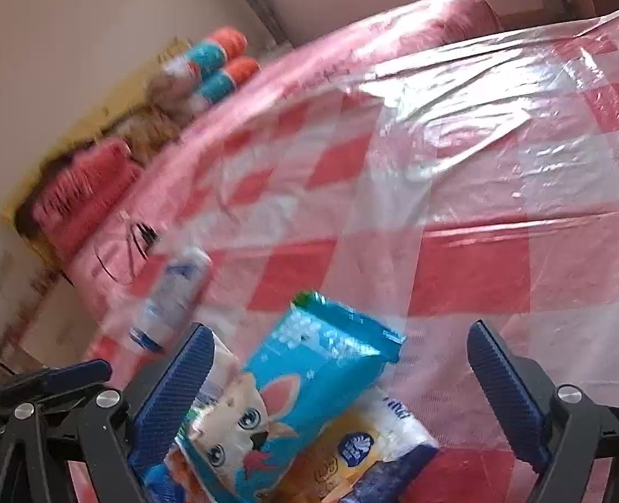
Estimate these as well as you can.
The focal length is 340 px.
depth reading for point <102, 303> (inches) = 30.1
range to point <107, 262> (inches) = 37.2
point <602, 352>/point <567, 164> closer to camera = point <602, 352>
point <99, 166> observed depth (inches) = 58.0
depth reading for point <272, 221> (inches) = 10.8
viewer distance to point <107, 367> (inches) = 8.5
